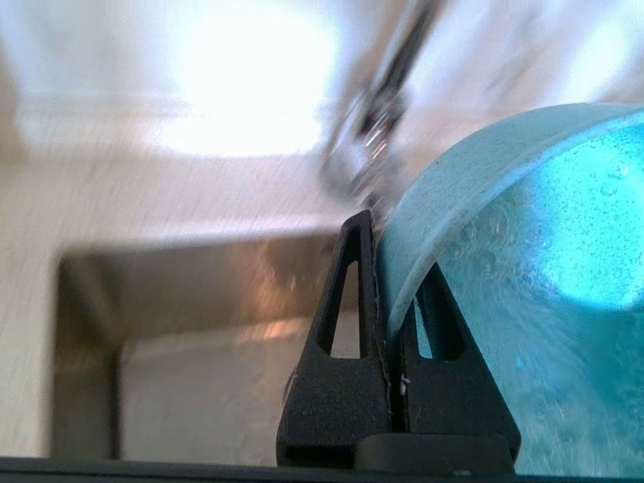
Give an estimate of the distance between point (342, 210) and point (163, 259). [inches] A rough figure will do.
Approx. 7 inches.
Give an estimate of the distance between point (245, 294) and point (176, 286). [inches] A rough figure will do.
Approx. 3 inches.
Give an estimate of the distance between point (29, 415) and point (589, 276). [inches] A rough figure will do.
Approx. 12 inches.
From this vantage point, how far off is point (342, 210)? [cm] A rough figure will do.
Approx. 42 centimeters.
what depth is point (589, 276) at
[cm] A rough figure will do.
Approx. 16 centimeters.
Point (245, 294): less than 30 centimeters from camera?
Nope.
